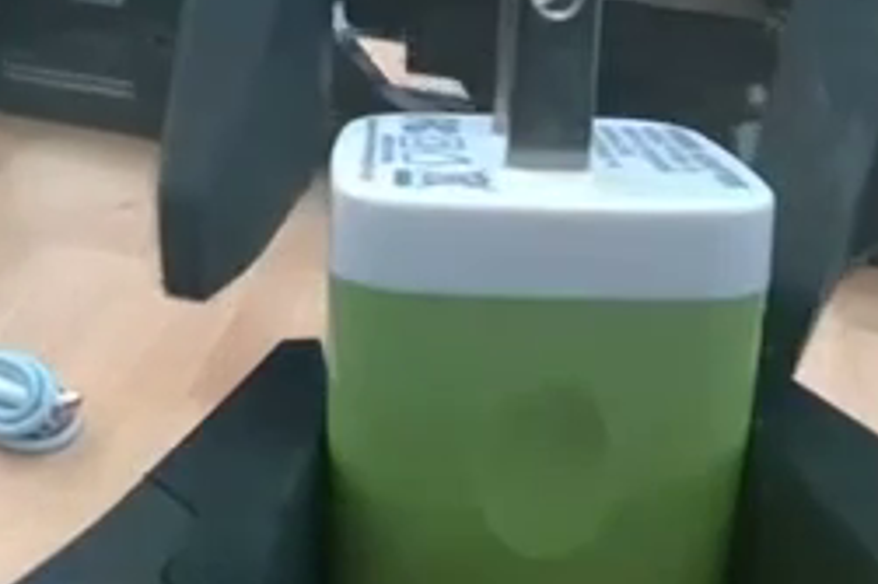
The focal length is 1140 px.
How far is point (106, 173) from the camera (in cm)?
52.5
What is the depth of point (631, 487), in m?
0.081
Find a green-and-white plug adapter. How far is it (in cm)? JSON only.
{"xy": [547, 407], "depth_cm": 7.9}
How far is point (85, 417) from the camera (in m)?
0.372
